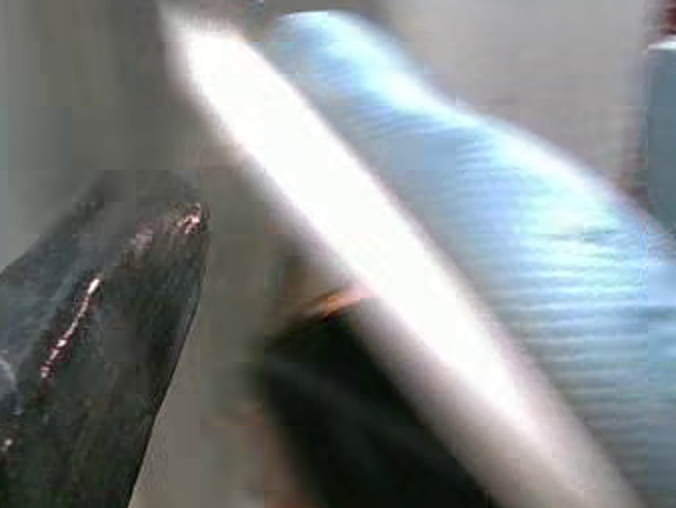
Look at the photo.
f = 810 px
Query: Estimate how far from the lens point (x=151, y=289) is. Use m. Tell me briefly.
Result: 0.078 m from the camera.
Query: How far does point (x=119, y=481) sit from point (x=151, y=289) (m)? Tell me briefly.
Result: Roughly 0.017 m.
Query: Who's closer to the camera, point (x=119, y=481) or point (x=205, y=225)? Answer in a sentence.
Result: The closer one is point (x=119, y=481).
Query: Calculate the distance from point (x=35, y=407) to point (x=165, y=191). Use m. Tell me briefly.
Result: Roughly 0.036 m in a straight line.
Query: Tell me how far into the scene point (x=105, y=191) sits, measured from the camera. Use m. Tell me briefly.
Result: 0.091 m.
